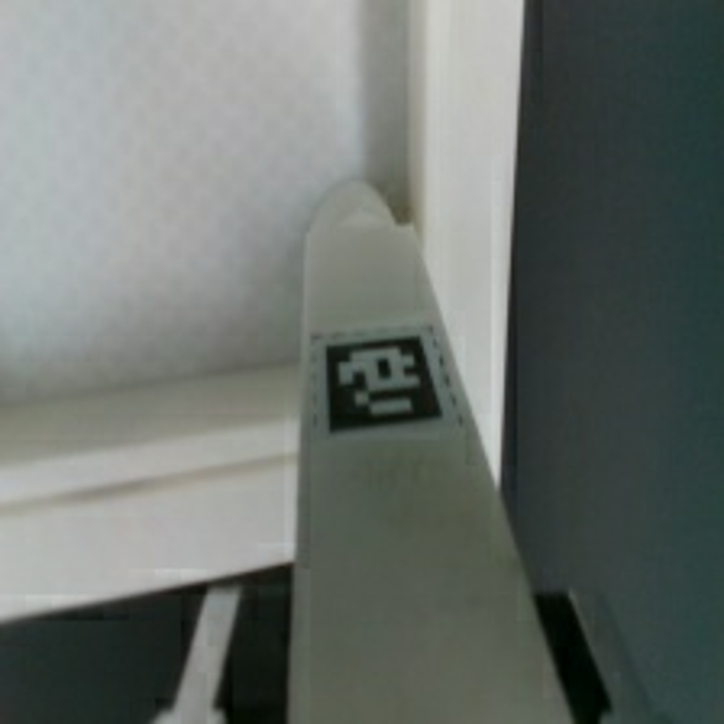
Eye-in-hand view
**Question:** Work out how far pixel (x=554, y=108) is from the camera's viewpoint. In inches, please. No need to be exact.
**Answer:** 7

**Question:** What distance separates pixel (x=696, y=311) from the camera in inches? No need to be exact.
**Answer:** 8

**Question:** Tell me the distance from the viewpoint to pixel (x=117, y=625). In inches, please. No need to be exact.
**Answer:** 8

